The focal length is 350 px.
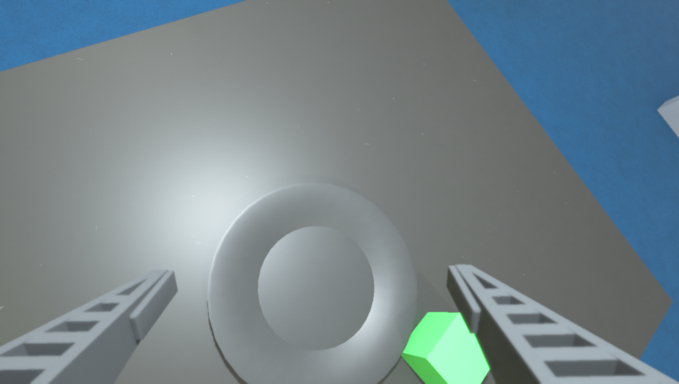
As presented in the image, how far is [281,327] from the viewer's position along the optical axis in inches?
14.46

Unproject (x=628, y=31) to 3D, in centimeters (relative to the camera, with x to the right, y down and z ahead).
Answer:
(165.8, -92.2, 202.8)

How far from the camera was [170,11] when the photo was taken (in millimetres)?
1145

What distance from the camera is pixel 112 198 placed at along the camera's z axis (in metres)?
0.36

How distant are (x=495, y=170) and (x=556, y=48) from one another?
1641 mm

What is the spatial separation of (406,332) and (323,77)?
1.118ft

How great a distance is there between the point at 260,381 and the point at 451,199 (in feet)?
1.07

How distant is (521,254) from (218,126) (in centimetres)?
44.2

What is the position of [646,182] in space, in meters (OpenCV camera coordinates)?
(1.450, -0.047, 1.667)

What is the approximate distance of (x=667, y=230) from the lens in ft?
5.28

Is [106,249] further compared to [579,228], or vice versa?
[579,228]

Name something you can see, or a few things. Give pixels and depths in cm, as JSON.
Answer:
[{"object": "cube", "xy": [445, 351], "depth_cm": 35.6}]

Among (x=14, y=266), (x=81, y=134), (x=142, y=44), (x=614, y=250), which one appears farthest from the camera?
(x=614, y=250)

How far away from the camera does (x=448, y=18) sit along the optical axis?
1.977 ft

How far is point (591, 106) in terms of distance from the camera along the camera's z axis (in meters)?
1.71

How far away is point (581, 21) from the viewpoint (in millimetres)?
1905

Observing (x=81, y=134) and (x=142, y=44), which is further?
(x=142, y=44)

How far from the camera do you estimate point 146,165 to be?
1.236 feet
